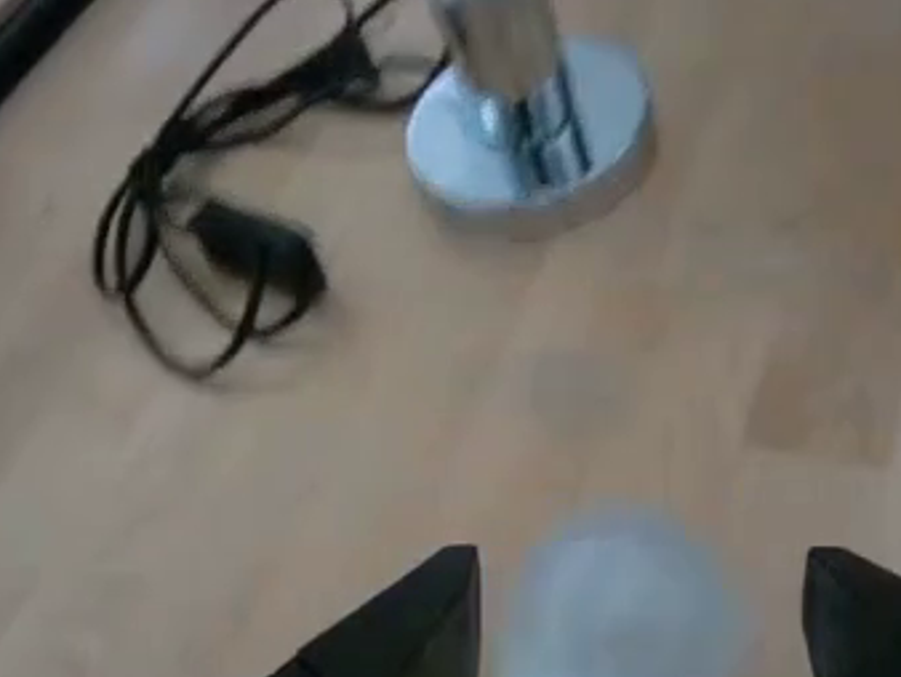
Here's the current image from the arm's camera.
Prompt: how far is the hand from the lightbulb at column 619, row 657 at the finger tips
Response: I estimate 11.2 centimeters.

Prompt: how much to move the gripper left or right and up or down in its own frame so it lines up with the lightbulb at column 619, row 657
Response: Shift 0.5 centimeters right and 6.9 centimeters down.

